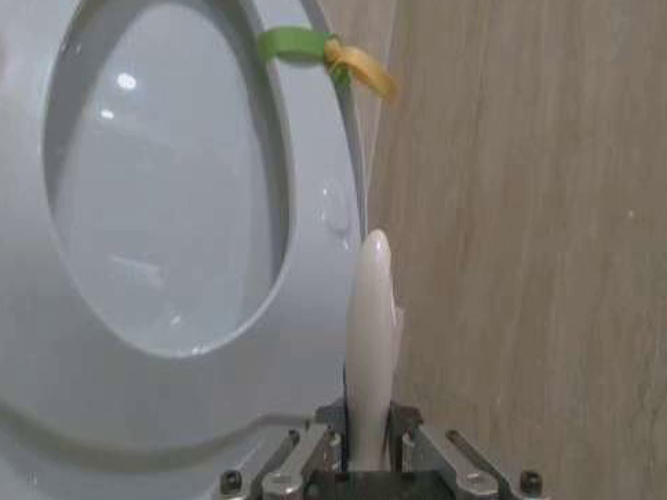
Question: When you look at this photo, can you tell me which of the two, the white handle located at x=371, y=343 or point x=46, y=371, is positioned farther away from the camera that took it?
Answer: point x=46, y=371

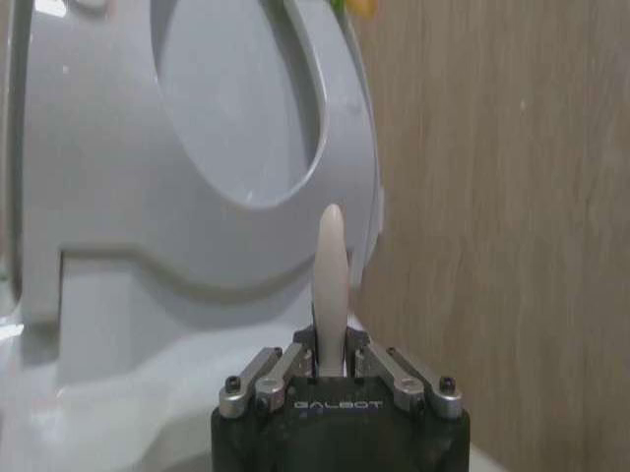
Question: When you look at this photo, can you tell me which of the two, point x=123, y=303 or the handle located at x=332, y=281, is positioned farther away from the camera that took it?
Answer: point x=123, y=303

